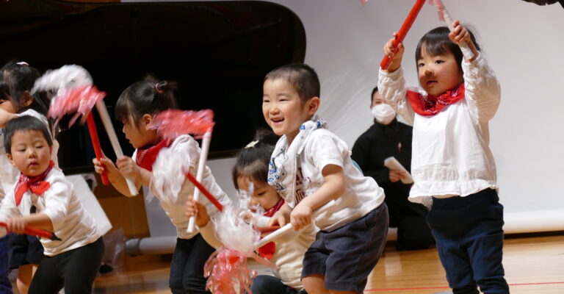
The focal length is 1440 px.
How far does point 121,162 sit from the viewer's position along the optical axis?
4.33 metres

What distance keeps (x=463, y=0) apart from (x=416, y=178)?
17.1 ft

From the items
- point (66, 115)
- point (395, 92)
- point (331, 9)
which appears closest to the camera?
point (395, 92)

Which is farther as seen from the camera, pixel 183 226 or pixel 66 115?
pixel 66 115

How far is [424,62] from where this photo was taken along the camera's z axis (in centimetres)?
424

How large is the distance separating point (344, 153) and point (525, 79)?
208 inches

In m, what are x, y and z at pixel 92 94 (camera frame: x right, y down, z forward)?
(-0.54, -0.15, 4.11)

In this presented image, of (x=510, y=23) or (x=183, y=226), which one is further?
(x=510, y=23)

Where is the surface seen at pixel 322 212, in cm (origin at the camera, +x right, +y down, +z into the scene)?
(11, 19, 412)

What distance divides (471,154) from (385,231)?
1.29 feet

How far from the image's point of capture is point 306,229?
4656mm

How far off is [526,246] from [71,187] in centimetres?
375

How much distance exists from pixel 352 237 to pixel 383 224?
0.17 m

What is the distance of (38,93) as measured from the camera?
19.6ft

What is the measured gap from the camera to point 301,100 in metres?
4.20

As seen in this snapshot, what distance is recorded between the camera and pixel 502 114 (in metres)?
9.20

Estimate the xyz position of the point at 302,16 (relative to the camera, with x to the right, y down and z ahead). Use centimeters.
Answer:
(14, -90, 996)

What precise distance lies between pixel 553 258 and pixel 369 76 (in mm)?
2811

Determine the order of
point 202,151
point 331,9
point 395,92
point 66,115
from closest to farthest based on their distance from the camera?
point 202,151 < point 395,92 < point 66,115 < point 331,9

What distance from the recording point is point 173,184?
12.6 ft

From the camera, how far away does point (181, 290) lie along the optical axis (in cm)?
509

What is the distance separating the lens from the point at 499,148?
923 centimetres

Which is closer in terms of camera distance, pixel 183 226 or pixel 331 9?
pixel 183 226
